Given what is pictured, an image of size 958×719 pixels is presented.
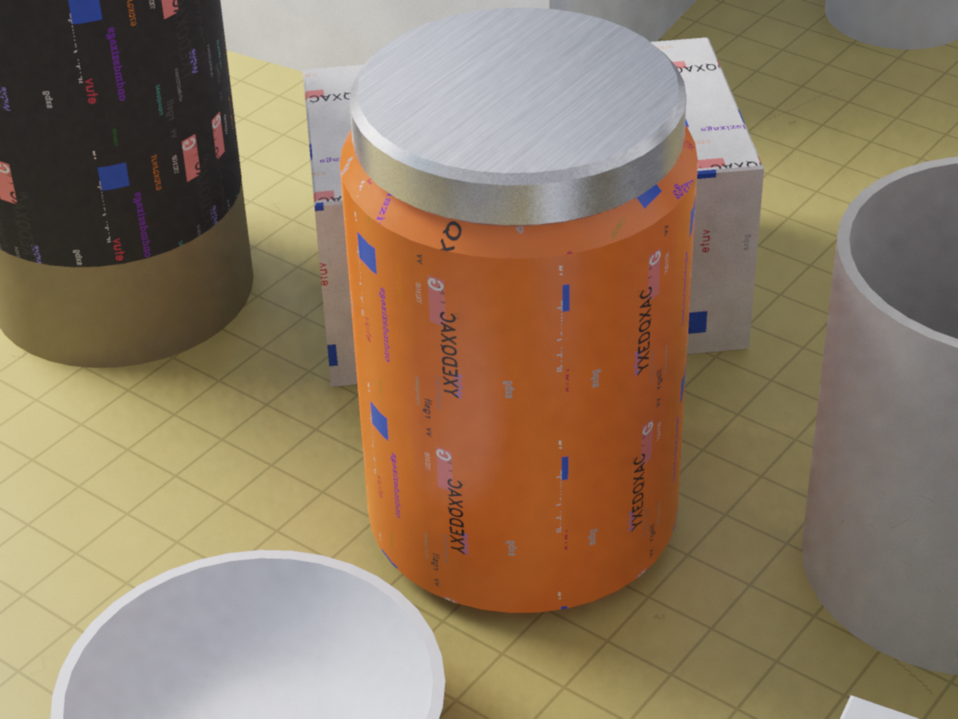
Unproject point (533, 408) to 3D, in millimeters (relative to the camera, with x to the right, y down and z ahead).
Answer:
(14, 12, 471)

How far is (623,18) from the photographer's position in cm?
73.2

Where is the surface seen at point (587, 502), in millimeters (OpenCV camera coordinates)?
(28, 37, 496)

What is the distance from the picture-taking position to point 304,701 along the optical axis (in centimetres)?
49.6

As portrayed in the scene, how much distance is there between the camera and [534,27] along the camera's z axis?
48.7 centimetres

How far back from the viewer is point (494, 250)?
44.3 centimetres

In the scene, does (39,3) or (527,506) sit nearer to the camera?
(527,506)

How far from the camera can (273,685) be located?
501 mm

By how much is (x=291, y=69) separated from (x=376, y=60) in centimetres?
29.0

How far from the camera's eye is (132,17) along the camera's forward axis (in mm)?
543

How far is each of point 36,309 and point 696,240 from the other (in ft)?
0.69

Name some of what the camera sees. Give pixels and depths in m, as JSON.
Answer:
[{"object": "jar", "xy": [520, 303], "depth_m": 0.451}]

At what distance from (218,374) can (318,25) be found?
188mm

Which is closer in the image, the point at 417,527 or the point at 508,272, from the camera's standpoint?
the point at 508,272

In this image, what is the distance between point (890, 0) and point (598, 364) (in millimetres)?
341

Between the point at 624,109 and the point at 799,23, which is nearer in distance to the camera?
the point at 624,109

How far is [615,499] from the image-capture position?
50.0cm

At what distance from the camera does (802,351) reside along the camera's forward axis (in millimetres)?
612
